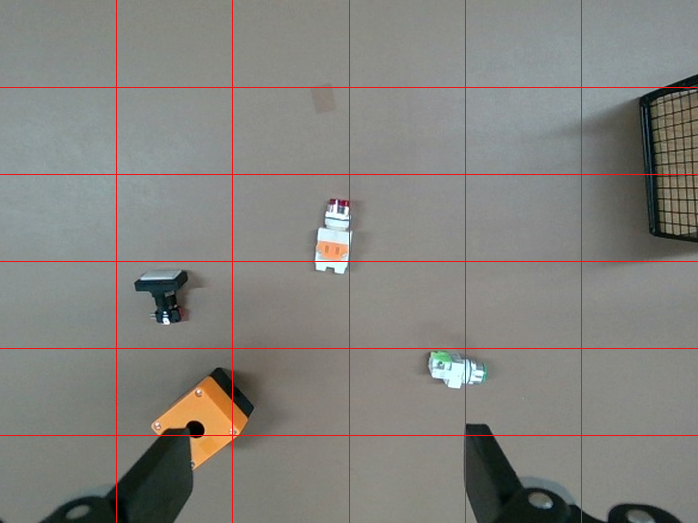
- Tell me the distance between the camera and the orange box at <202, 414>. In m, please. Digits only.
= 0.517
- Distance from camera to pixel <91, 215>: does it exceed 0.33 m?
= yes
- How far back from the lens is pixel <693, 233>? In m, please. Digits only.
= 0.505
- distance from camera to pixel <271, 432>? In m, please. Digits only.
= 0.587
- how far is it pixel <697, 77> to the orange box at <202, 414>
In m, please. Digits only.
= 0.593
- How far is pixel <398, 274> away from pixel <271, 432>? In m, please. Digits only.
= 0.259
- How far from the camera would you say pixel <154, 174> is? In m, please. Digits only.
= 0.544
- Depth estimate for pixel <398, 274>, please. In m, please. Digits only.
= 0.545
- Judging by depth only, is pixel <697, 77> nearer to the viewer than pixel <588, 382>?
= yes
